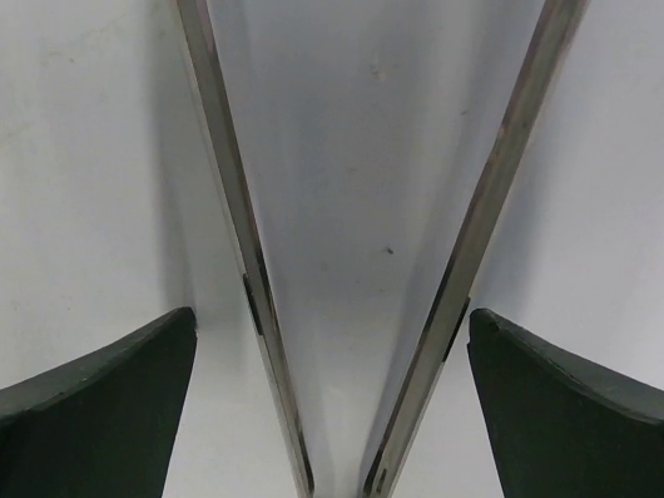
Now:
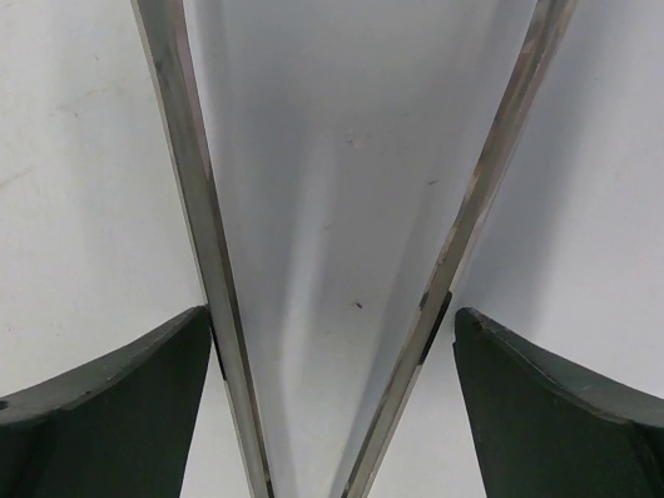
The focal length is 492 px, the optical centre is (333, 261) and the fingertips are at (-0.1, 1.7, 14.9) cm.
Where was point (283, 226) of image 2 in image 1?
[308, 171]
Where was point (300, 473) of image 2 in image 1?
[333, 431]
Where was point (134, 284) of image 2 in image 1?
[149, 248]
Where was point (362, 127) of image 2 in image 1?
[388, 56]
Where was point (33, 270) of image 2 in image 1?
[36, 240]
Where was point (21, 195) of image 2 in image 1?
[17, 157]
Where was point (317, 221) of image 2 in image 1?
[343, 163]
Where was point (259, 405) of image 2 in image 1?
[289, 364]
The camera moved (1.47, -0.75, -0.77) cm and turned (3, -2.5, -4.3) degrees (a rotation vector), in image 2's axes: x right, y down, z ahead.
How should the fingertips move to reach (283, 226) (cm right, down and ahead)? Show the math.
Match in image 1: (308, 171)
Lens distortion: small
With the camera's turn undone = (308, 171) rotated by (-3, 2.5, 4.3) degrees = (335, 197)
Disparity in x = 335 − 283 = 52 px
Pixels from centre = 335 − 333 = 2 px
Depth = (focal length × move right − pixels from centre × move ahead) ÷ disparity = (492 × 1.47 − 2 × (-0.77)) ÷ 52 = (723.24 − (-1.54)) ÷ 52 = 724.78 ÷ 52 = 13.9 cm
Right of the camera = (x − centre x) × depth ÷ focal length = (283 − 333) × 13.9 ÷ 492 = -1.4 cm
Down from the camera = (y − centre y) × depth ÷ focal length = (226 − 261) × 13.9 ÷ 492 = -1.0 cm
From the fingertips = (right, down, depth) − fingertips = (-1.4, -1.0, 13.9) − (-0.1, 1.7, 14.9) = (-1.3, -2.7, -1.0) cm
Is that point where the fingertips would close? no
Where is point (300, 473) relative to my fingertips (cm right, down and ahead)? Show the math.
Match in image 1: (333, 431)
Lens distortion: small
With the camera's turn undone = (333, 431) rotated by (-3, 2.5, 4.3) degrees = (341, 461)
Disparity in x = 341 − 300 = 41 px
Pixels from centre = 341 − 333 = 8 px
Depth = (focal length × move right − pixels from centre × move ahead) ÷ disparity = (492 × 1.47 − 8 × (-0.77)) ÷ 41 = (723.24 − (-6.16)) ÷ 41 = 729.4 ÷ 41 = 17.8 cm
Right of the camera = (x − centre x) × depth ÷ focal length = (300 − 333) × 17.8 ÷ 492 = -1.2 cm
Down from the camera = (y − centre y) × depth ÷ focal length = (473 − 261) × 17.8 ÷ 492 = 7.7 cm
From the fingertips = (right, down, depth) − fingertips = (-1.2, 7.7, 17.8) − (-0.1, 1.7, 14.9) = (-1.1, 6.0, 2.9) cm
Is that point where the fingertips would close? no
